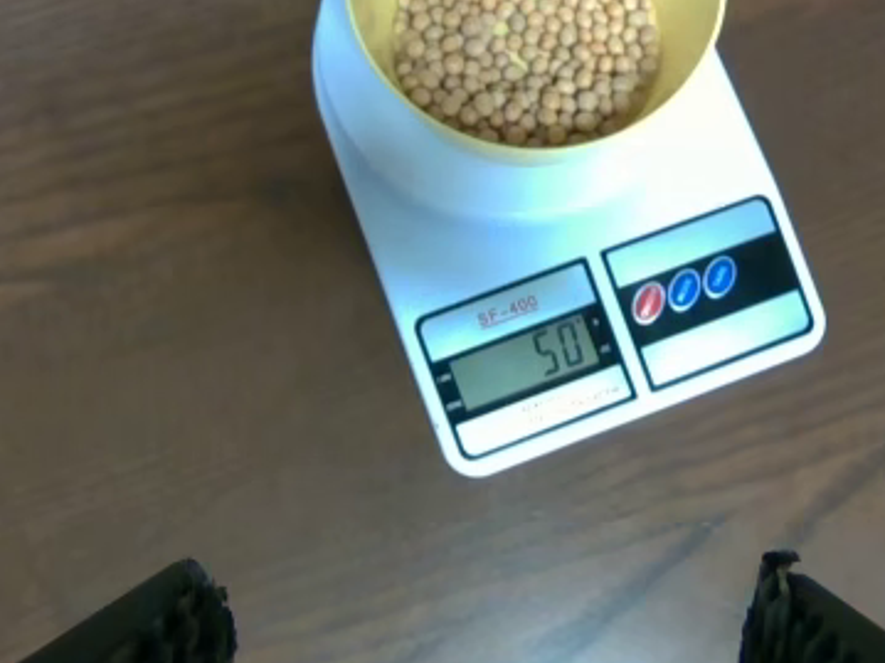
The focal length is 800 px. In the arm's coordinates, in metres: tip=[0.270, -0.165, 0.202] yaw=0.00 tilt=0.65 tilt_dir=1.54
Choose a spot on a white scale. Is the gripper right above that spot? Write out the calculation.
White scale: at (595, 277)
Where the gripper would land: (477, 535)
Offset right in the image: about 0.043 m
Offset up in the image: about 0.094 m
Image right, in the arm's axes = (cos(yaw), sin(yaw)) = (cos(0.00), sin(0.00)) = (1.000, 0.000)
Image up, in the arm's axes = (-sin(yaw), cos(yaw)) = (0.000, 1.000)
Move = offset right * image right + offset up * image up = 0.043 * (1.000, 0.000) + 0.094 * (0.000, 1.000) = (0.043, 0.094) m
New position = tip + move = (0.270, -0.165) + (0.043, 0.094) = (0.313, -0.071) m
Length of the move = sqrt(0.043^2 + 0.094^2) = 0.103 m
Lined up (within 0.02 m)? 0.103 >= 0.02, so no
